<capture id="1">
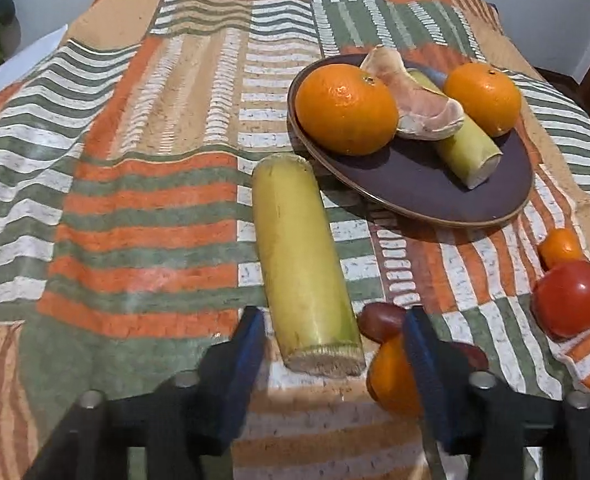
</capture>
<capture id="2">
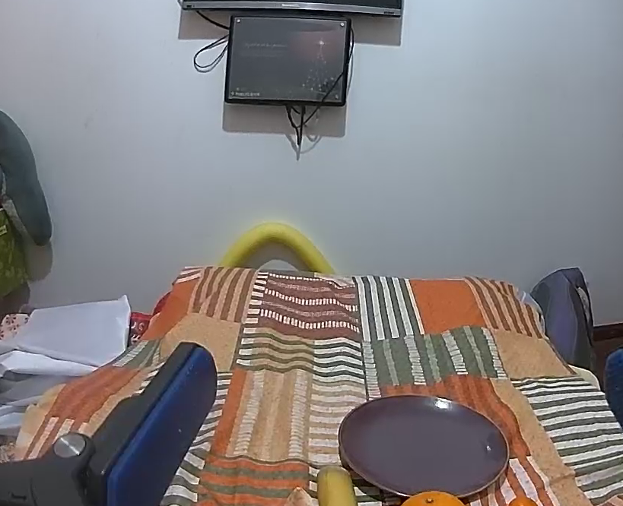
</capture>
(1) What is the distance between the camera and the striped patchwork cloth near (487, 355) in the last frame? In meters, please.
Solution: The depth is 0.687m.
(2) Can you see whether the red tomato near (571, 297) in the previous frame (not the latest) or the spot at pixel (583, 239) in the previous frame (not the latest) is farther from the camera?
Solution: The spot at pixel (583, 239) in the previous frame (not the latest), by depth.
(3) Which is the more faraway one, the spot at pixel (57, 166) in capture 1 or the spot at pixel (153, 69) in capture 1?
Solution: The spot at pixel (153, 69) in capture 1, it's more distant.
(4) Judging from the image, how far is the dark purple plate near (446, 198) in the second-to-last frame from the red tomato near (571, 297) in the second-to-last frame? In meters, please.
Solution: The distance is about 0.102m.
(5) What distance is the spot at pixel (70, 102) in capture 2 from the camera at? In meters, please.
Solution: About 1.482m.
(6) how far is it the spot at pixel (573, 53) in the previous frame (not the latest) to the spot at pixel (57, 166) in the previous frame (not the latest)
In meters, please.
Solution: They're about 2.408m apart.
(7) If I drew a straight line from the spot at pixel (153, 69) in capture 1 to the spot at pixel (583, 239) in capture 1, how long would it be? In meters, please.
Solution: They're about 0.393m apart.
